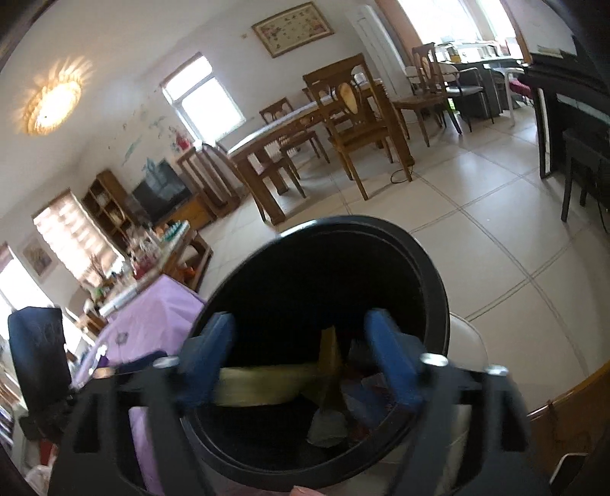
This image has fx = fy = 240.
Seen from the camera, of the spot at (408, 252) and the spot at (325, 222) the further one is the spot at (325, 222).
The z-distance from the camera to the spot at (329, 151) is 287 cm.
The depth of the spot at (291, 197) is 238 cm.
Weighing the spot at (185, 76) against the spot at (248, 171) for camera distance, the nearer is the spot at (248, 171).
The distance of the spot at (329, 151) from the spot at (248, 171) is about 151 cm.
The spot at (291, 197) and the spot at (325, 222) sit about 220 cm from each other.
